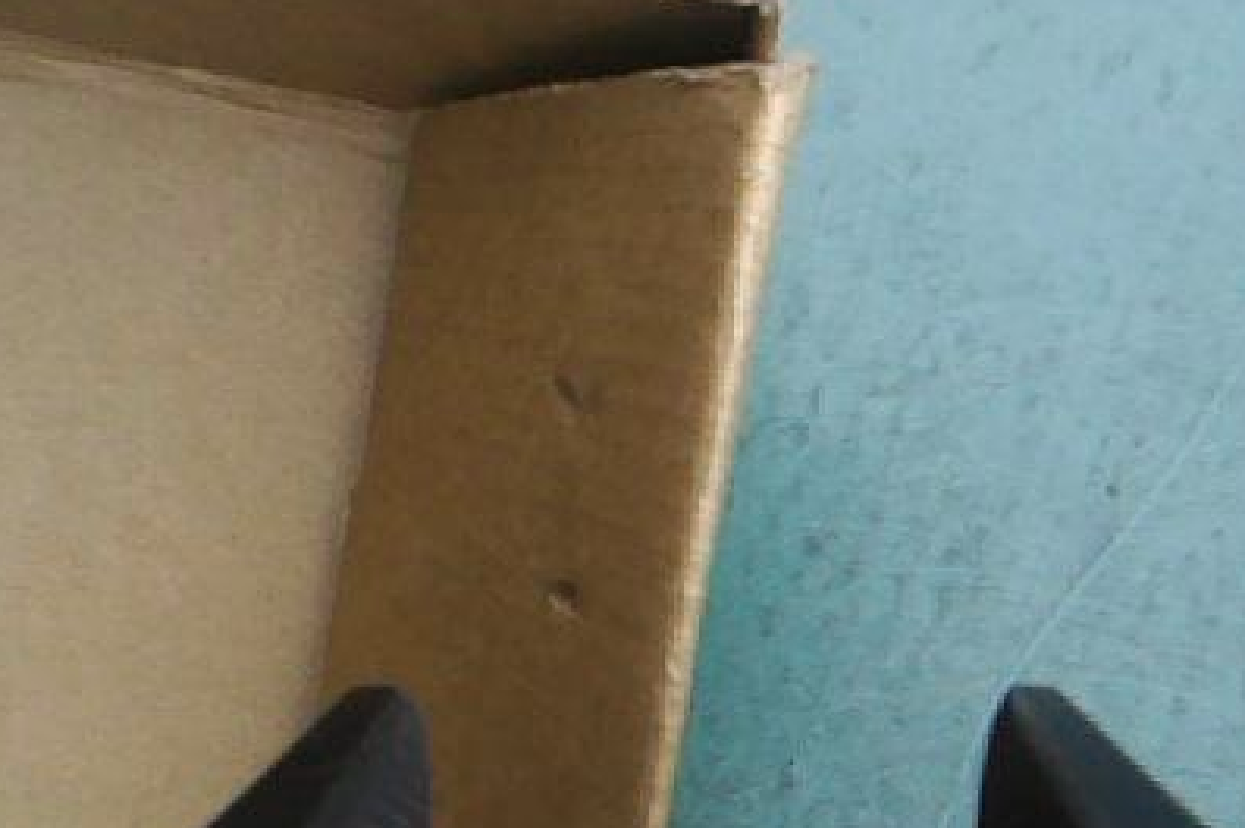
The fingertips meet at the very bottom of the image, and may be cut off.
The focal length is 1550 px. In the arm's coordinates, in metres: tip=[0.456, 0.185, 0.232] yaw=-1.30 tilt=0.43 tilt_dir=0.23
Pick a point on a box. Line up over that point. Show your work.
Box: at (221, 258)
Spot straight below the gripper: (684, 730)
Error right in the image: about -0.075 m
Error up in the image: about 0.061 m
Image right, in the arm's axes = (cos(yaw), sin(yaw)) = (cos(-1.30), sin(-1.30)) = (0.267, -0.964)
Image up, in the arm's axes = (-sin(yaw), cos(yaw)) = (0.964, 0.267)
Move = error right * image right + error up * image up = -0.075 * (0.267, -0.964) + 0.061 * (0.964, 0.267) = (0.039, 0.089) m
Target = tip + move = (0.456, 0.185) + (0.039, 0.089) = (0.495, 0.274) m
Distance to move = sqrt(0.039^2 + 0.089^2) = 0.097 m
Lined up before the move (within 0.02 m)? 0.097 >= 0.02, so no
